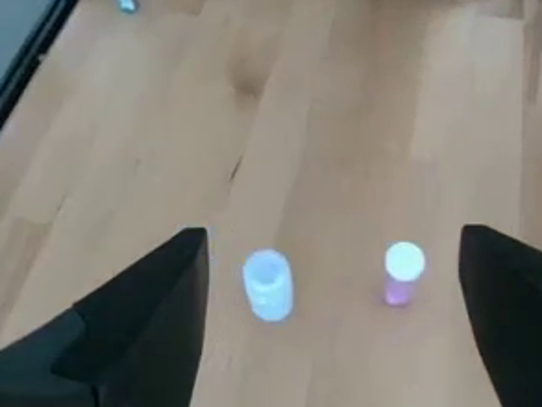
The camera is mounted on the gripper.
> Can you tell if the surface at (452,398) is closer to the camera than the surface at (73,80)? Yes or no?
Yes.
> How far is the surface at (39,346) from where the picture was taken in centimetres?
Approximately 6.5 centimeters.
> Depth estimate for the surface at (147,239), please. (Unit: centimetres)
Approximately 50.0 centimeters.
